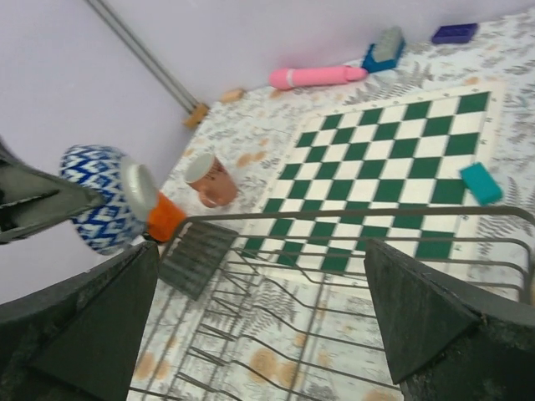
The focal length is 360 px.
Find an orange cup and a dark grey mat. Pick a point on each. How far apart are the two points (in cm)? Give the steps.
Orange cup: pixel (165, 219), depth ~ 66.5 cm
Dark grey mat: pixel (197, 254), depth ~ 61.3 cm
Gap in the image plane ~ 8.9 cm
Depth gap = 66.5 - 61.3 = 5.2 cm
Distance = sqrt(gap in the image plane**2 + depth gap**2) = sqrt(8.9**2 + 5.2**2) = 10.3 cm
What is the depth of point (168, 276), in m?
0.62
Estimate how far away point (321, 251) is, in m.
0.48
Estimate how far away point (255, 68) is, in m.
0.84
